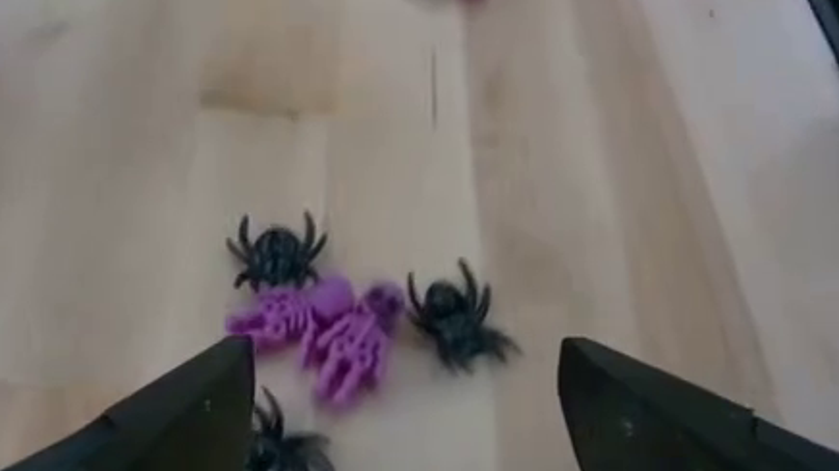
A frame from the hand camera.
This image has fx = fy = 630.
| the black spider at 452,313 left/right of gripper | Right |
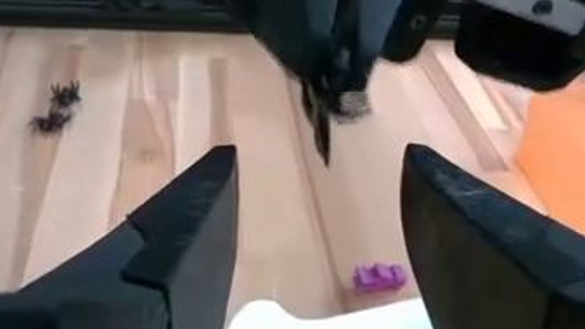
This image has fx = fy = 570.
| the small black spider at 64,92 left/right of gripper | Left |
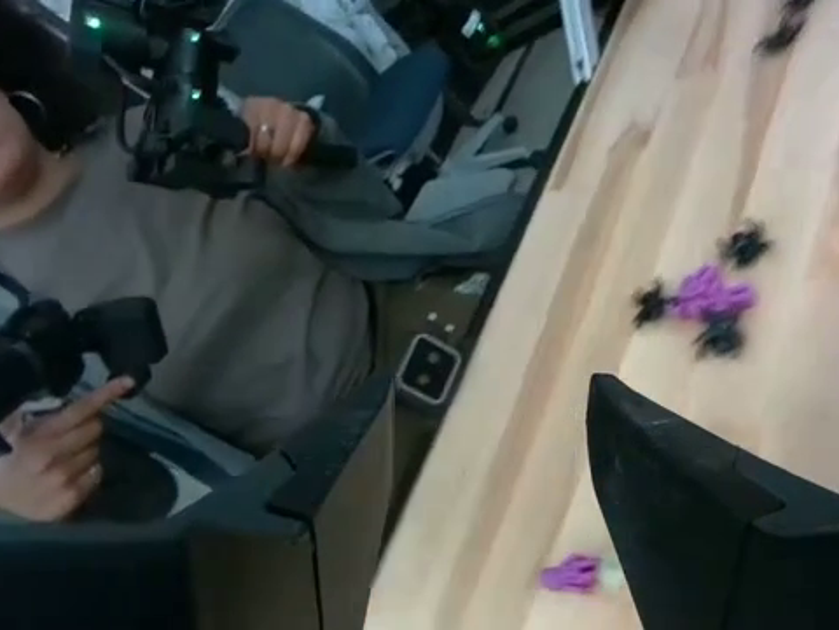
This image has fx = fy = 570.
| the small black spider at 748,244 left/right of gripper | Right |
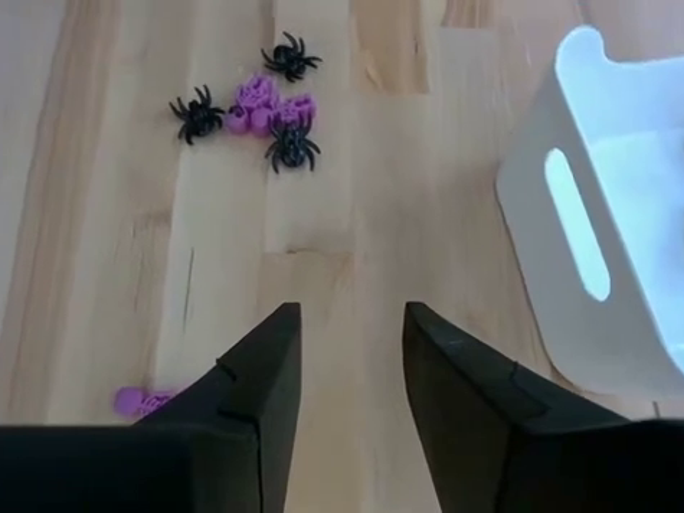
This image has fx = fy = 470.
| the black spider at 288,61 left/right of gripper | Left |
